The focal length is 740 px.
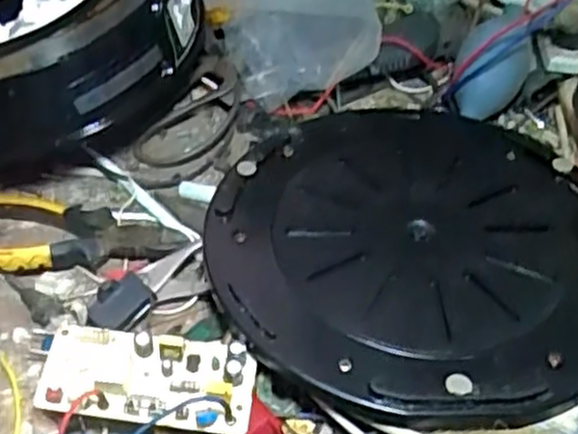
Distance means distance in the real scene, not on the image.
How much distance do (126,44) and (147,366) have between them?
0.204 meters

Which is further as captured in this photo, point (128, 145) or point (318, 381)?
point (128, 145)

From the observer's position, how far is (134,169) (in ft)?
1.761

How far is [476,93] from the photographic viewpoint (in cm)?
55.0

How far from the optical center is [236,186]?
47.7 centimetres

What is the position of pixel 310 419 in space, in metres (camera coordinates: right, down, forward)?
(0.012, 0.110, 0.404)

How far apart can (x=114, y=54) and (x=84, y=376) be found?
0.200m

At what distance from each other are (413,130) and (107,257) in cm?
22.7

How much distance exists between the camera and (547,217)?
0.469 meters

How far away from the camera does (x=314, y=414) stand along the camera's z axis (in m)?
0.405

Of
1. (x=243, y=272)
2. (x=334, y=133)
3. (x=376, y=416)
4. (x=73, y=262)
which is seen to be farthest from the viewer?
(x=334, y=133)

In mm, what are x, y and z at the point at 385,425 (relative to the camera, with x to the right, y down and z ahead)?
(48, 104, 373)

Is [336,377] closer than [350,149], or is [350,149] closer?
[336,377]

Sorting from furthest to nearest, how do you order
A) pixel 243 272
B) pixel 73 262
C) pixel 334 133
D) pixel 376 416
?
pixel 334 133, pixel 73 262, pixel 243 272, pixel 376 416

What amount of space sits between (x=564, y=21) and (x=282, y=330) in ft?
1.172

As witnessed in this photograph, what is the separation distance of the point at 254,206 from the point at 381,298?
10.2 centimetres

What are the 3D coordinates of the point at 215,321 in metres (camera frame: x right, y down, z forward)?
(-0.044, 0.062, 0.439)

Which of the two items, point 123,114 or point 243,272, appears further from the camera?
point 123,114

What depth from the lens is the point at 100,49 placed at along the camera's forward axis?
1.492 ft

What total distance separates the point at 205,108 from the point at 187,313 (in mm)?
183

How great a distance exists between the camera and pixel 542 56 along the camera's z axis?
1.960 ft

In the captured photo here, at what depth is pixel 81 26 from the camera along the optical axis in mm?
431

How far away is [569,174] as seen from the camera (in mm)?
497
